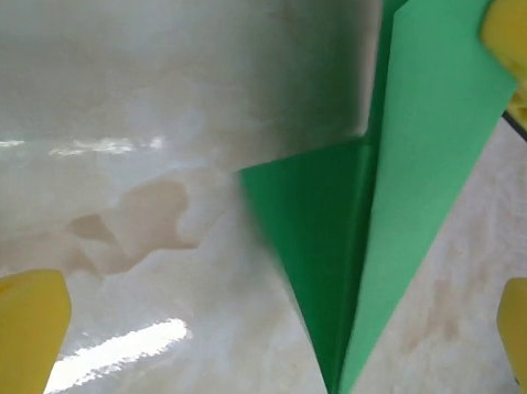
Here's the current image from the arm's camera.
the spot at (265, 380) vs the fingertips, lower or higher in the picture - Lower.
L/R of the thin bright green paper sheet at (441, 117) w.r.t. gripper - Right.
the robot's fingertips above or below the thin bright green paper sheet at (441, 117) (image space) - Below.
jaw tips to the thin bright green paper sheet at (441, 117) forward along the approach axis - 44 millimeters.
